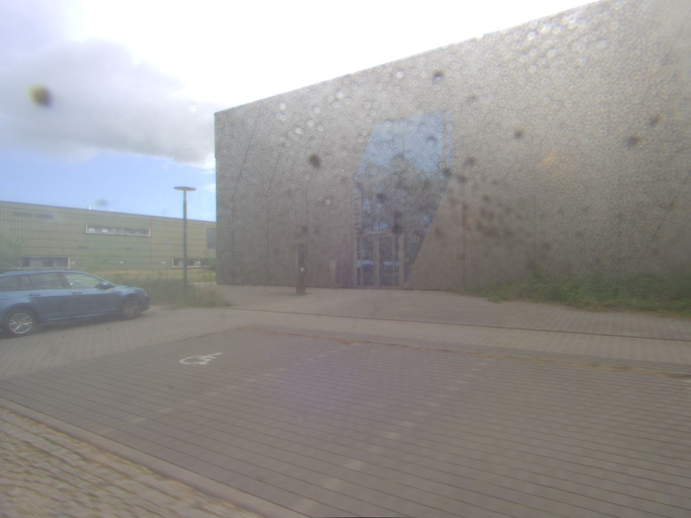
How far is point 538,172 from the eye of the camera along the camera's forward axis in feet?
51.3

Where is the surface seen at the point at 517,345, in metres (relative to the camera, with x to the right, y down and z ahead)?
(3.06, 1.49, 7.39)

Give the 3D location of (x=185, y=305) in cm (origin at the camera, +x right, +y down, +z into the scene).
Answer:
(-559, 157, 1511)

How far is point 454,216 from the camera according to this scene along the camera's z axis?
17.4 meters

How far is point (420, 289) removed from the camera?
1829 centimetres

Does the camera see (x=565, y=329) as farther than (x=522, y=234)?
No

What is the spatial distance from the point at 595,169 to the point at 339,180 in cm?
1101

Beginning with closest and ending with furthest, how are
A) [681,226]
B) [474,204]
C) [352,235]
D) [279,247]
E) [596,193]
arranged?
[681,226] < [596,193] < [474,204] < [352,235] < [279,247]

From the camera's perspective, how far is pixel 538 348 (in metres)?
7.16

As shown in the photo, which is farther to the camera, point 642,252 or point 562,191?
point 562,191

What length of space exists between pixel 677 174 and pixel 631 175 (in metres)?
1.25

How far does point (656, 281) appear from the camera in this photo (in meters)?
11.5

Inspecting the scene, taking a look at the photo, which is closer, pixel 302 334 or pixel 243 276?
pixel 302 334

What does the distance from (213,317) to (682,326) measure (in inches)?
441

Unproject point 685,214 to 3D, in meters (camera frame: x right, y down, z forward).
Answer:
(10.85, -1.36, 13.10)

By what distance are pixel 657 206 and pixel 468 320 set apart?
28.1 ft

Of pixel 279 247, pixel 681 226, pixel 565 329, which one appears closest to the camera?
pixel 565 329

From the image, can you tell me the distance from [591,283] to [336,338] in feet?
29.0

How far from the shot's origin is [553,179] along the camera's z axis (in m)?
15.3

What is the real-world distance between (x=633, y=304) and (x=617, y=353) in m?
5.42

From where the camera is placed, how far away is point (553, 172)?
15.3 m

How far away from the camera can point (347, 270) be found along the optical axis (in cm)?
2043

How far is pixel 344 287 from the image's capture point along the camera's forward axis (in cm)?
2046
